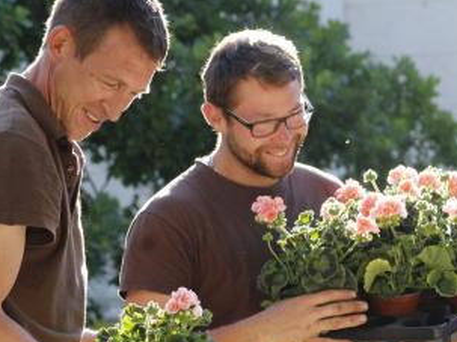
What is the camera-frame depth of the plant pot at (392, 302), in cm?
734.8
